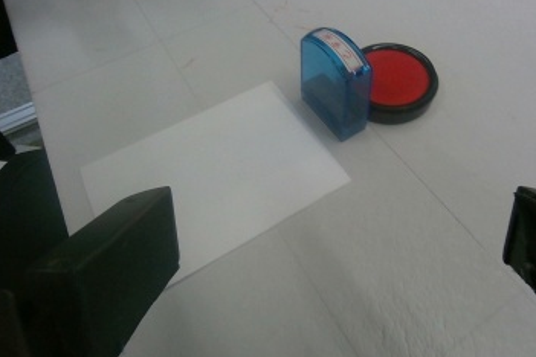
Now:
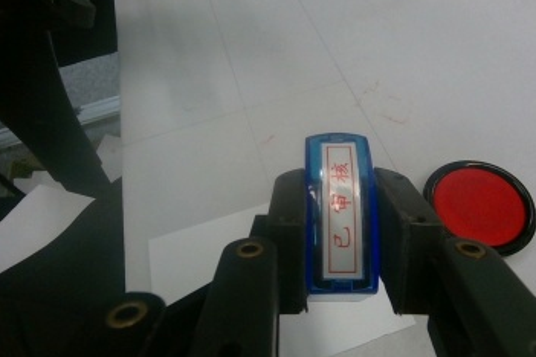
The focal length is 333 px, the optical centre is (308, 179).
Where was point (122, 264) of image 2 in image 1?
[56, 199]
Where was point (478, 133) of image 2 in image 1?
[382, 28]
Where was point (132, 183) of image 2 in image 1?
[50, 124]
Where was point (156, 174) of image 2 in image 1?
[76, 111]
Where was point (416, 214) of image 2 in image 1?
on the gripper
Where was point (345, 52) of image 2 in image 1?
out of view
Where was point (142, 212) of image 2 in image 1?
[68, 146]
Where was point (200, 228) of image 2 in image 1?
[133, 147]
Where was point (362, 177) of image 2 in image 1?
moved
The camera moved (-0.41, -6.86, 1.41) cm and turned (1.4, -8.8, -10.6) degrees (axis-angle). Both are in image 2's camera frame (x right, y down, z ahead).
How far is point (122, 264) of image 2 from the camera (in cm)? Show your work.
In image 1: (56, 199)
Lens distortion: small
With the camera's turn undone = (56, 199) rotated by (-1.4, 8.8, 10.6) degrees = (128, 167)
Disparity in y = 167 − 264 = -97 px
Pixels from centre = 167 − 179 = -12 px
Depth = (focal length × move down − pixels from centre × move ahead) / disparity = (333 × (-6.86) − (-12) × 1.41) / (-97) = (-2284.38 − (-16.92)) / (-97) = -2267.46 / (-97) = 23.4 cm
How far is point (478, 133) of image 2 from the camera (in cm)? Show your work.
In image 1: (382, 28)
Lens distortion: small
With the camera's turn undone = (382, 28) rotated by (-1.4, 8.8, 10.6) degrees = (464, 51)
Disparity in y = 51 − 133 = -82 px
Pixels from centre = 51 − 179 = -128 px
Depth = (focal length × move down − pixels from centre × move ahead) / disparity = (333 × (-6.86) − (-128) × 1.41) / (-82) = (-2284.38 − (-180.48)) / (-82) = -2103.9 / (-82) = 25.7 cm
